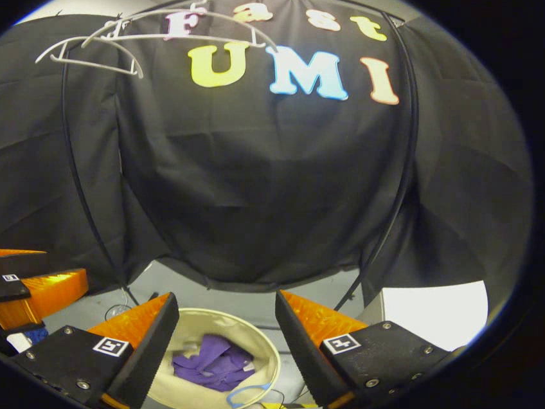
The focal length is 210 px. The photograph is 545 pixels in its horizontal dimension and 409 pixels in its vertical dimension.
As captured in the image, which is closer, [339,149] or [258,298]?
[339,149]

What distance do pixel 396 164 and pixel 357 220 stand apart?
0.379m

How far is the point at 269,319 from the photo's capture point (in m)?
1.072

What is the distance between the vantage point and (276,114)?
75.1 cm

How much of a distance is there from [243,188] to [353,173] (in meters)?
0.500

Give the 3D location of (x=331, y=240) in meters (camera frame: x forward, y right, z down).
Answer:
(1.061, 0.320, 0.211)

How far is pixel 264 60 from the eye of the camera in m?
0.680

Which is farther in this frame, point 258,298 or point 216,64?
point 258,298

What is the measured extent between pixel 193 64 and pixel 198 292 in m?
1.507

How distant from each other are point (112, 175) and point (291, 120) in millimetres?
916

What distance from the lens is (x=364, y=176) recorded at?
2.895ft

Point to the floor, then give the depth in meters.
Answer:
[256,303], 1.186 meters

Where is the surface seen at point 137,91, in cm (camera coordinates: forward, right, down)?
(69.1, -61.0, -63.0)

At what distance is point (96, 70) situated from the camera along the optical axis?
1.792ft

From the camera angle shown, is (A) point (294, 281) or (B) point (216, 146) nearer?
(B) point (216, 146)

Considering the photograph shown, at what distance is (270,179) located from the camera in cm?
84.6

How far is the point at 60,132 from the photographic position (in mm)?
463

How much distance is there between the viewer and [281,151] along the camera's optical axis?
0.794 m
